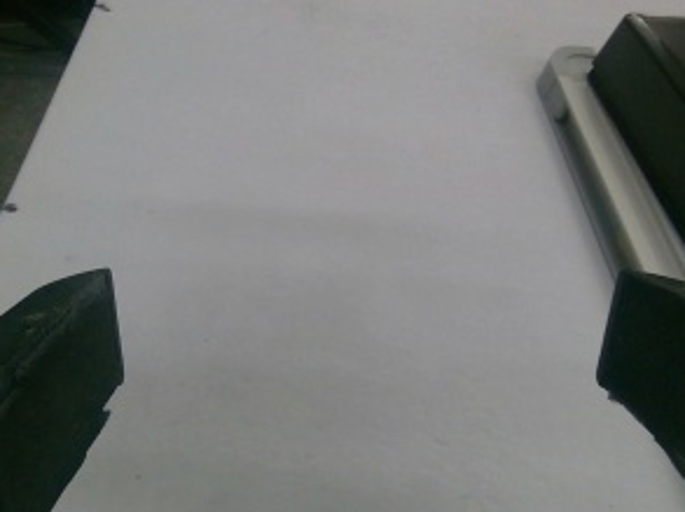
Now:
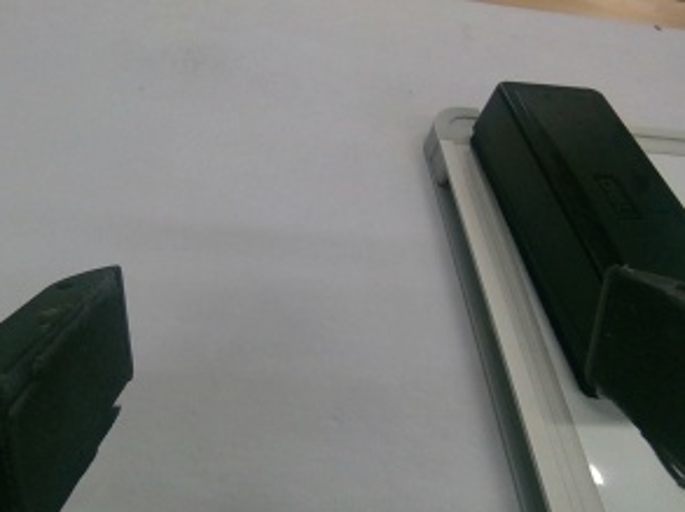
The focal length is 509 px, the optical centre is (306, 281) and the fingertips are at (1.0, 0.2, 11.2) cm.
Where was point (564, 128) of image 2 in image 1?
out of view
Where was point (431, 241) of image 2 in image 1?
[553, 175]
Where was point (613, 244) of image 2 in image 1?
out of view
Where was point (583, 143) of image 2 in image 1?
out of view
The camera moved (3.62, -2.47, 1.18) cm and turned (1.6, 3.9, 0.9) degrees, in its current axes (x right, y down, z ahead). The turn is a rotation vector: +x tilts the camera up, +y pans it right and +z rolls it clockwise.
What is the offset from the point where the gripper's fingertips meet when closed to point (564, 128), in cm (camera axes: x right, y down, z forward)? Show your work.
Same point in image 1: out of view, so can't triangulate
Estimated depth ~ 19.4 cm
Right of the camera = (x - centre x) * depth / focal length = (564 - 306) * 19.4 / 509 = 9.8 cm
Down from the camera = (y - centre y) * depth / focal length = (128 - 281) * 19.4 / 509 = -5.8 cm
Offset = (right, down, depth) - fingertips = (9.8, -5.8, 19.4) - (1.0, 0.2, 11.2) = (8.8, -6.0, 8.2) cm
Would the fingertips close on that exact spot? no
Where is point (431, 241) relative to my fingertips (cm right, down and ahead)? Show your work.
Same point in image 1: (553, 175)
Lens distortion: small
With the camera's turn undone = (553, 175) rotated by (-1.6, -3.9, -0.9) degrees = (509, 189)
Shift in x = 509 - 431 = 78 px
Pixels from centre = 509 - 306 = 203 px
Depth = (focal length * move right - pixels from centre * move ahead) / shift = (509 * 3.62 - 203 * 1.18) / 78 = (1842.58 - 239.54) / 78 = 1603.04 / 78 = 20.6 cm
Right of the camera = (x - centre x) * depth / focal length = (431 - 306) * 20.6 / 509 = 5.1 cm
Down from the camera = (y - centre y) * depth / focal length = (241 - 281) * 20.6 / 509 = -1.6 cm
Offset = (right, down, depth) - fingertips = (5.1, -1.6, 20.6) - (1.0, 0.2, 11.2) = (4.1, -1.8, 9.4) cm
Would the fingertips close on that exact spot? no
